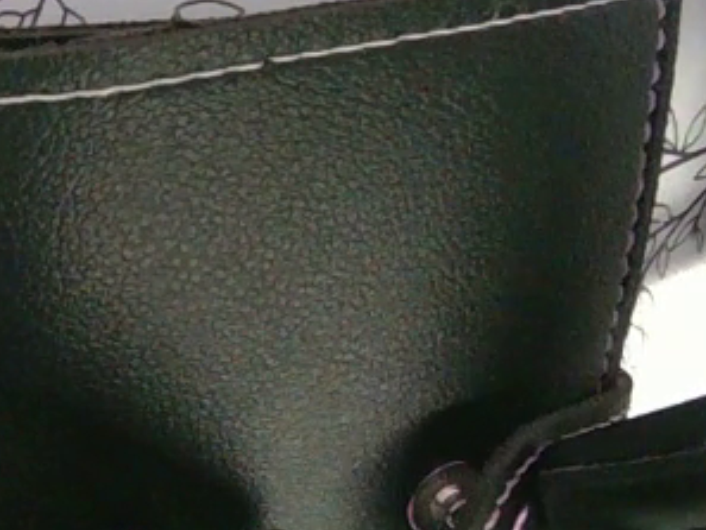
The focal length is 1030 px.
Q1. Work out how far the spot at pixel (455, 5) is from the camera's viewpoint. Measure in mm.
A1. around 90 millimeters

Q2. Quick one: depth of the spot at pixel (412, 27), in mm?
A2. around 88 millimeters

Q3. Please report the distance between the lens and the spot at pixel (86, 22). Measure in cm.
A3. around 8.5 centimeters

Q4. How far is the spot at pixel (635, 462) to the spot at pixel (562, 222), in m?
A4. around 0.023 meters

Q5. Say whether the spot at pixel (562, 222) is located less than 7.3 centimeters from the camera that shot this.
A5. no

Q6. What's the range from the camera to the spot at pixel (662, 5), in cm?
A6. around 10.2 centimeters

